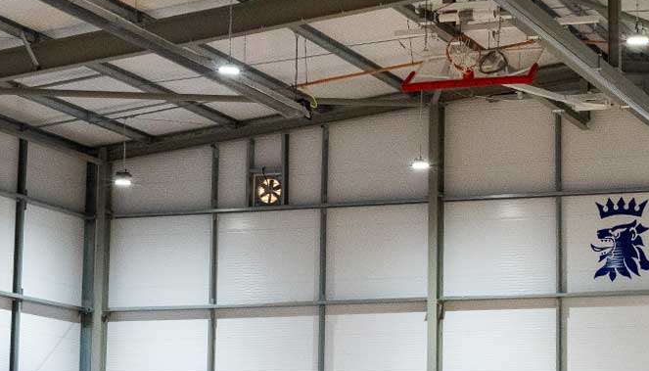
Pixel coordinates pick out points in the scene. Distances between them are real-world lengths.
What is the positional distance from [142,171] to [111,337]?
3.76 m

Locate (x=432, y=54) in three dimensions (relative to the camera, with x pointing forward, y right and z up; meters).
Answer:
(22.62, 1.67, 2.03)

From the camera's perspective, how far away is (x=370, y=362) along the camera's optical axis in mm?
30168

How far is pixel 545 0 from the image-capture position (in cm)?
2594

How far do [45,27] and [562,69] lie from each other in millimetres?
10388

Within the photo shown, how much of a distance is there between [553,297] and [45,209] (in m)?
11.1

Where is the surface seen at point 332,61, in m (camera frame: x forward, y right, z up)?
(28.57, 0.16, 2.41)

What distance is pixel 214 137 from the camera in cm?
3222

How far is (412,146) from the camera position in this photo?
101 ft

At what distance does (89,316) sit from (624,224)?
12.0 m

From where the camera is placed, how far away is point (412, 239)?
30.4 m

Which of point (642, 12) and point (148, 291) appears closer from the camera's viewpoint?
point (642, 12)

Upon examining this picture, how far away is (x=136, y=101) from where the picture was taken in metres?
30.1

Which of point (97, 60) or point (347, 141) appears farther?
point (347, 141)

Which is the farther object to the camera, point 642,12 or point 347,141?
point 347,141

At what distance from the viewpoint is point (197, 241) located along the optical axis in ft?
106

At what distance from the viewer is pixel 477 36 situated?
24.9 m

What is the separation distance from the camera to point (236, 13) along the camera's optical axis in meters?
24.3

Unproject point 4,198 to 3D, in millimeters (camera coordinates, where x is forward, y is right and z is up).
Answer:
(30661, -6534, -279)

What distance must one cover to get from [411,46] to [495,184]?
15.3ft

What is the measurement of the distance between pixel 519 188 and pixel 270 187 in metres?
5.55
